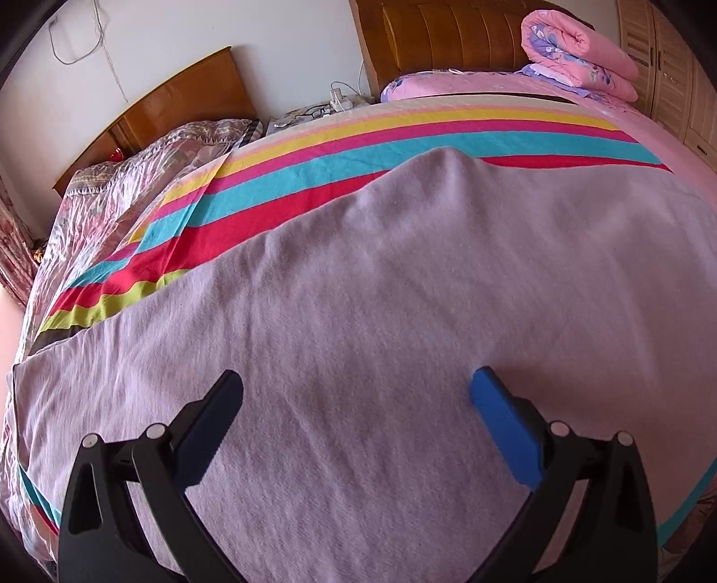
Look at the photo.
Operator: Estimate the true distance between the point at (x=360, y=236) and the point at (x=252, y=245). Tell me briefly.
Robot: Straight line: 72 millimeters.
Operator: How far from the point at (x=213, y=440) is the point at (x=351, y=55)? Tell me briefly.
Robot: approx 1587 millimeters
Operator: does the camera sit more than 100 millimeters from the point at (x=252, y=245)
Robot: Yep.
